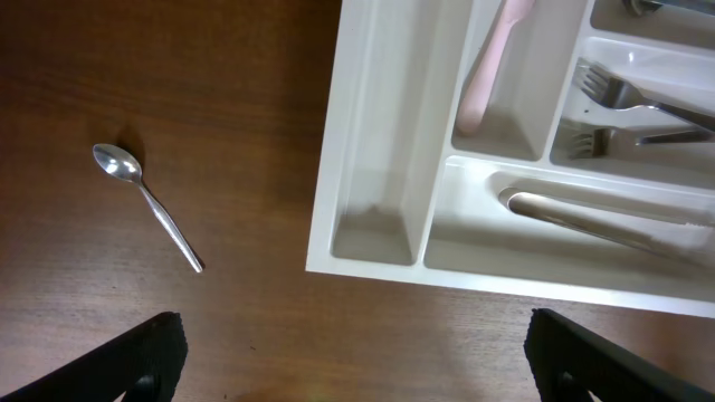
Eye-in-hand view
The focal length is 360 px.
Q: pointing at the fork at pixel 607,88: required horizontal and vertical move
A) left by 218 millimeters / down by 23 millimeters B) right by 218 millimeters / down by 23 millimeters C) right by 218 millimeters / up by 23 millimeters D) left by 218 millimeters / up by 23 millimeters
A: C) right by 218 millimeters / up by 23 millimeters
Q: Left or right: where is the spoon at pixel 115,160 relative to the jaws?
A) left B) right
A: A) left
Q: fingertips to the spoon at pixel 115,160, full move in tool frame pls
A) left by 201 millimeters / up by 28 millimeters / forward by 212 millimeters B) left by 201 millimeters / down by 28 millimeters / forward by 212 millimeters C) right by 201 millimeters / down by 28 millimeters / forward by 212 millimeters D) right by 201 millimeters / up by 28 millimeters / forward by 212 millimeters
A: B) left by 201 millimeters / down by 28 millimeters / forward by 212 millimeters
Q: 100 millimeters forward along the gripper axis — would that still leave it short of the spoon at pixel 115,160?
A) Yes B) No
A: A) Yes
